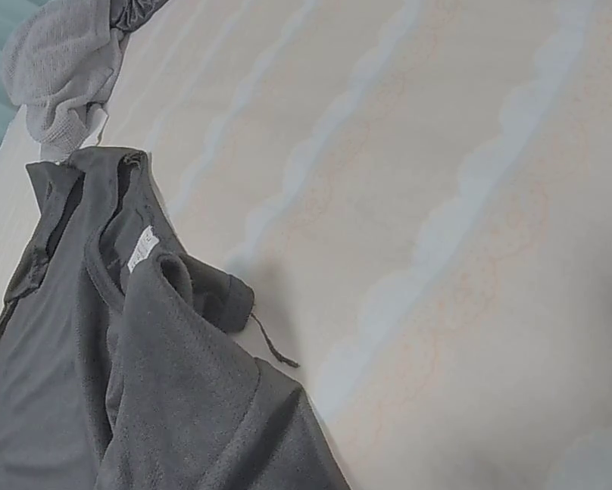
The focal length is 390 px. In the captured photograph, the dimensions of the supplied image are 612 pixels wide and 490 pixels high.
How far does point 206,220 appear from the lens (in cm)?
21.4

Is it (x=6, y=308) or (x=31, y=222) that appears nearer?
(x=6, y=308)

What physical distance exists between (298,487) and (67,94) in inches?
16.94

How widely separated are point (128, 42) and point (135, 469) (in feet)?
1.630

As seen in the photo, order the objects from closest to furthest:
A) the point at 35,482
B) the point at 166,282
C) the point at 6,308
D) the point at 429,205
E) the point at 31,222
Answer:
the point at 166,282 → the point at 429,205 → the point at 35,482 → the point at 6,308 → the point at 31,222

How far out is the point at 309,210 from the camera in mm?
177

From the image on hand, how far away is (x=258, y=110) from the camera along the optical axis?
22.7cm

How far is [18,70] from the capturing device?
391mm

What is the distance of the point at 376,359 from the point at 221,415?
0.056m

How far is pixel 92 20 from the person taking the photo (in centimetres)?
42.3

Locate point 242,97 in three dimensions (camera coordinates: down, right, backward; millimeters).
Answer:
(-91, -34, -243)

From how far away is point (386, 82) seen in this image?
18.3 cm

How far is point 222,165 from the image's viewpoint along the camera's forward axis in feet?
0.739

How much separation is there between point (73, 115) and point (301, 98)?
0.273 metres

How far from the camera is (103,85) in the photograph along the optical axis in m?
0.411

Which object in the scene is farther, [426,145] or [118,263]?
[118,263]

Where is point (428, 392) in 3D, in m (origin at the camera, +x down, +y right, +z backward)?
(0.042, 0.039, -0.118)

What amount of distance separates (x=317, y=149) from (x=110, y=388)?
0.159 m

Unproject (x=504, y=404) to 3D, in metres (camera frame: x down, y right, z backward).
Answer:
(0.040, 0.058, -0.106)

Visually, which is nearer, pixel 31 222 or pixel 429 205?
pixel 429 205

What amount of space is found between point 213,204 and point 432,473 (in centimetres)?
16.6

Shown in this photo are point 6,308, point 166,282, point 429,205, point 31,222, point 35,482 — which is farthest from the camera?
point 31,222

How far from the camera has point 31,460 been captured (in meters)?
0.213
